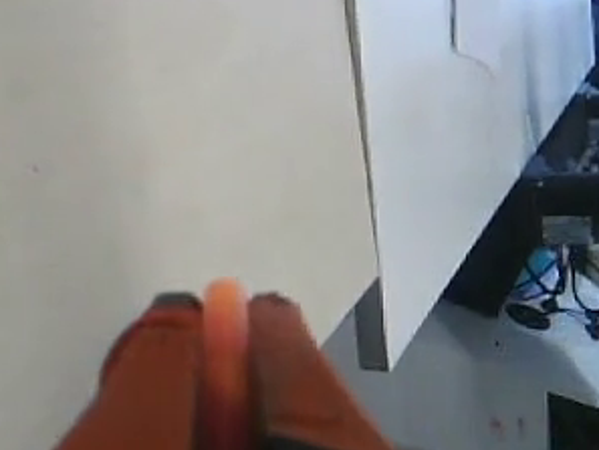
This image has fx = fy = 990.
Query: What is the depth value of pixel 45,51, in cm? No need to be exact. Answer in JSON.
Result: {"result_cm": 36}
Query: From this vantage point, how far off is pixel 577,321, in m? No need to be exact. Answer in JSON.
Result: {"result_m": 1.62}
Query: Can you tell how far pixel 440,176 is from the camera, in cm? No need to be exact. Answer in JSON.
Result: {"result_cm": 91}
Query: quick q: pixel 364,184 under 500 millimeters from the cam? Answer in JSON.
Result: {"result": false}
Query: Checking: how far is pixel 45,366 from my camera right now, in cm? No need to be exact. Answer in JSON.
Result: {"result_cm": 36}
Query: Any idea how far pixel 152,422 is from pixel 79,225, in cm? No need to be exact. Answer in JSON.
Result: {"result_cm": 30}
